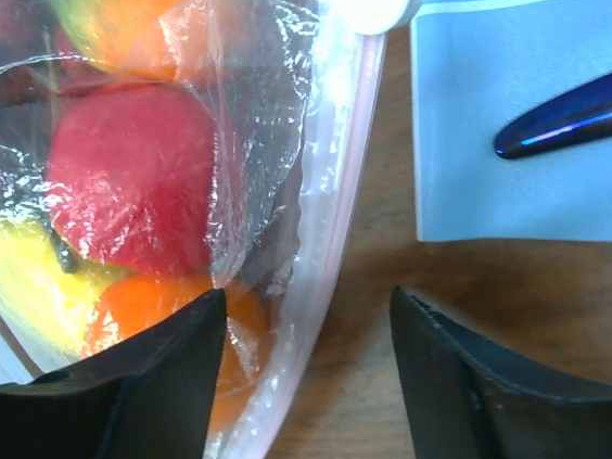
1. What is the distance between the camera and the point at <125, 149> in centimeters? Just the number.
15.6
2. What is the distance between the camera and the point at <135, 165> in centimeters? Just the number.
15.5
3. What is the distance between the camera and the point at <443, 189> in centimeters? Just the number.
14.7
4. What is the distance between the camera and the point at <356, 107> in centimeters? Just the number.
15.9
5. What is the distance between the camera and the point at <442, 247> in centimeters? Just the number.
15.3
6. What is the distance between the camera and the point at <215, 304> in centimeters? Just the number.
13.3
7. What is the distance between the camera and the point at <453, 59> in centimeters? Just the number.
14.0
8. Please compute the straight-line distance between the point at <215, 304> and the point at <443, 189>. Give it in centimeters. Just the number.
8.6
